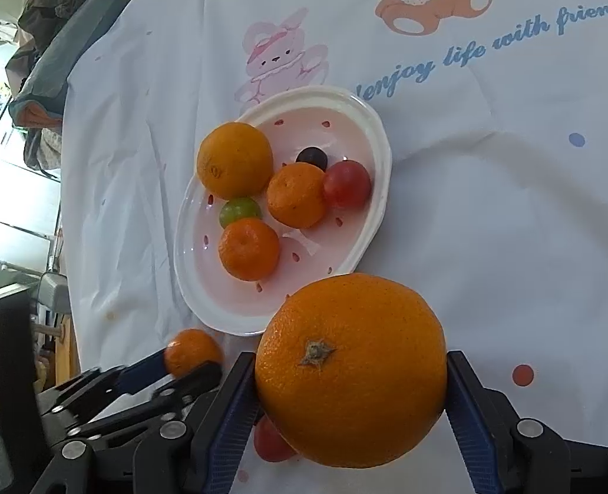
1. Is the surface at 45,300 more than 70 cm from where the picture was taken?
Yes.
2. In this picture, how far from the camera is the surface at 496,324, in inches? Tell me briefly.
Along the camera's viewing axis, the surface at 496,324 is 6.2 in out.
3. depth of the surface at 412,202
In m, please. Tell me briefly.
The surface at 412,202 sits 0.207 m from the camera.
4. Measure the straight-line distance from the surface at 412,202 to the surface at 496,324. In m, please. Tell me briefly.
Measured in 3D, the distance from the surface at 412,202 to the surface at 496,324 is 0.088 m.
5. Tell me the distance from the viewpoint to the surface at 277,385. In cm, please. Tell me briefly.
The surface at 277,385 is at a depth of 9.4 cm.
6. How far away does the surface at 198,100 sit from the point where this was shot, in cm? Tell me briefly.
The distance between the lens and the surface at 198,100 is 38.1 cm.
